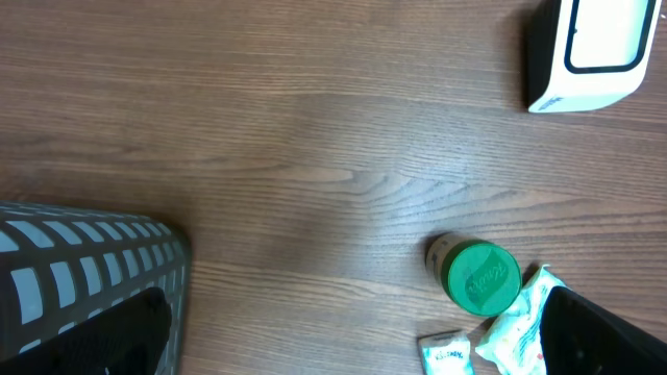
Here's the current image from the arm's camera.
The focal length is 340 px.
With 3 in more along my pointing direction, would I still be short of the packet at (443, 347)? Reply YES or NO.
YES
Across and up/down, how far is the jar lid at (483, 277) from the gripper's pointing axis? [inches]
Right: 5.2 in, down: 5.1 in
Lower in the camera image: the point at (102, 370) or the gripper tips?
The point at (102, 370)
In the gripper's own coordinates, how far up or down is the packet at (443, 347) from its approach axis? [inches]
Down: 9.2 in
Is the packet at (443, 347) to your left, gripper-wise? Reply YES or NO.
NO
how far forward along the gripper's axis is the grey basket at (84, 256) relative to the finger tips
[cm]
9.1 cm
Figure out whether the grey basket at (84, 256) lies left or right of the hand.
Left
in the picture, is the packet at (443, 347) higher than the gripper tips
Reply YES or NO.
NO
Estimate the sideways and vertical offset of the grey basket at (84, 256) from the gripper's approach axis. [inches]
Left: 5.9 in, down: 2.1 in
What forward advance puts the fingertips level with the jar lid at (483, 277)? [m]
0.161 m
